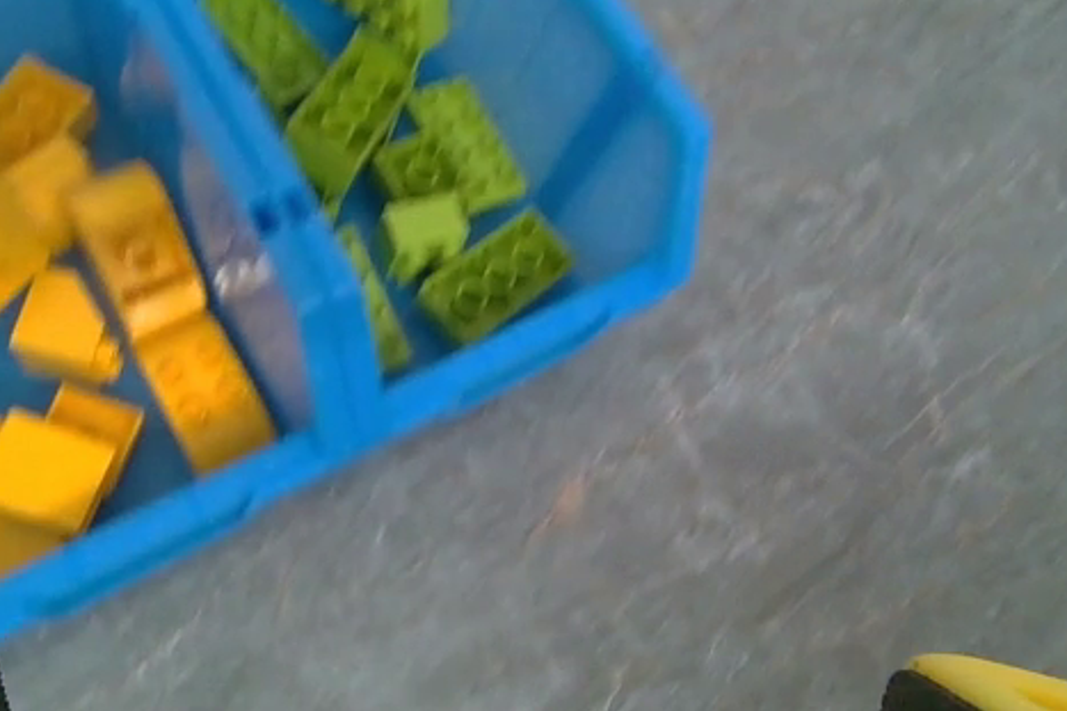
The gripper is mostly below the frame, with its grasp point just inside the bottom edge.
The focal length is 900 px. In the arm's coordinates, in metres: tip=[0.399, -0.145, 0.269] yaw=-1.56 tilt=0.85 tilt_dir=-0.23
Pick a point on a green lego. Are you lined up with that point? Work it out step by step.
Green lego: at (512, 268)
Where the gripper would land, going straight down: (267, 705)
Offset right in the picture ≈ 0.089 m
Offset up in the picture ≈ 0.171 m
Picture right, in the arm's axes = (cos(yaw), sin(yaw)) = (cos(-1.56), sin(-1.56)) = (0.011, -1.000)
Picture up, in the arm's axes = (-sin(yaw), cos(yaw)) = (1.000, 0.011)
Move = offset right × picture right + offset up × picture up = 0.089 × (0.011, -1.000) + 0.171 × (1.000, 0.011) = (0.172, -0.087) m
New position = tip + move = (0.399, -0.145) + (0.172, -0.087) = (0.571, -0.232) m
Length of the move = √(0.172² + (-0.087)²) = 0.193 m
Lined up (within 0.02 m)? 0.193 ≥ 0.02, so no
